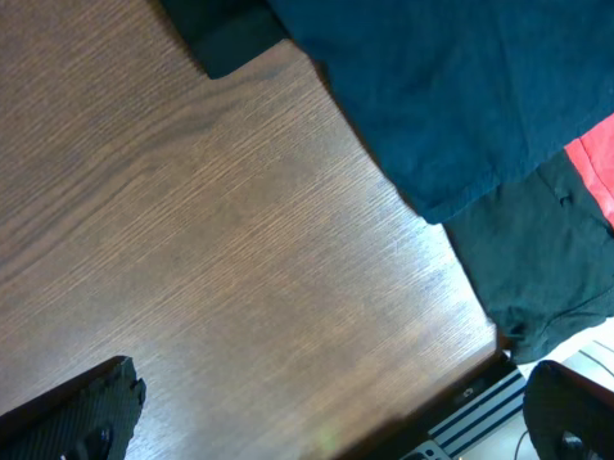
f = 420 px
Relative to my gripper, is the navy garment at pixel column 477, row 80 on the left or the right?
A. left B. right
B
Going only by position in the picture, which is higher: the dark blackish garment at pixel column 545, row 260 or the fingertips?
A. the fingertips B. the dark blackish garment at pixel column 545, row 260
B
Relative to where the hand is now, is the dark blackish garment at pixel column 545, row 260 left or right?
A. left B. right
B
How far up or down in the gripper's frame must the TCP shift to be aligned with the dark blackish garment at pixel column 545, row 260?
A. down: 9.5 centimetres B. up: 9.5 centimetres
A
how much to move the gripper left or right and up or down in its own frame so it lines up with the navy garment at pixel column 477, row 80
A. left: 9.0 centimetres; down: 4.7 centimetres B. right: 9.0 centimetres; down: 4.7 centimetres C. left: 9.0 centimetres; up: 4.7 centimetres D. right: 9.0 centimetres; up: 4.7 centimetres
D
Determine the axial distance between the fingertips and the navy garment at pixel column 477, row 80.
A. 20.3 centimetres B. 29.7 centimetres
A
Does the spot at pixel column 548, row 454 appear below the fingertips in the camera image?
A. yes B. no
A
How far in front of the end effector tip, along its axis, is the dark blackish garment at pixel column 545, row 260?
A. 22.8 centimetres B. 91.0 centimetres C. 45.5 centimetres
A
